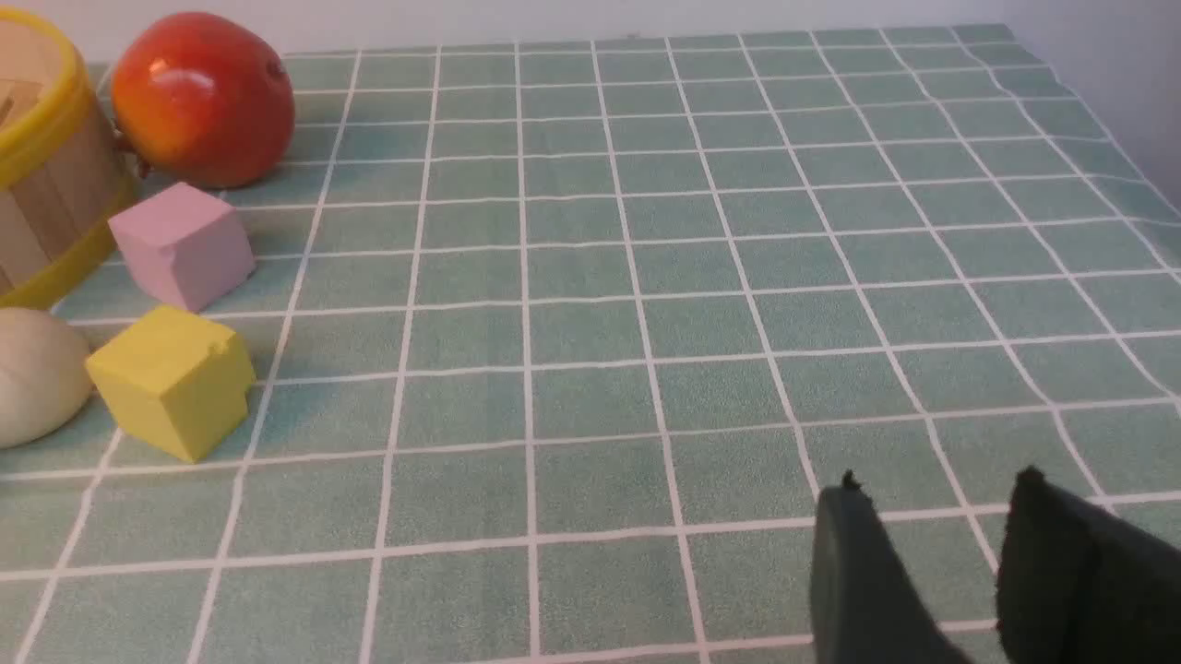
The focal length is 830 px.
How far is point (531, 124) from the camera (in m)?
0.467
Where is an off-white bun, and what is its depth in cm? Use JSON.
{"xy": [32, 375], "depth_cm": 28.0}
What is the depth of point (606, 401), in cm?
31.0
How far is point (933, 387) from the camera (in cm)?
31.8
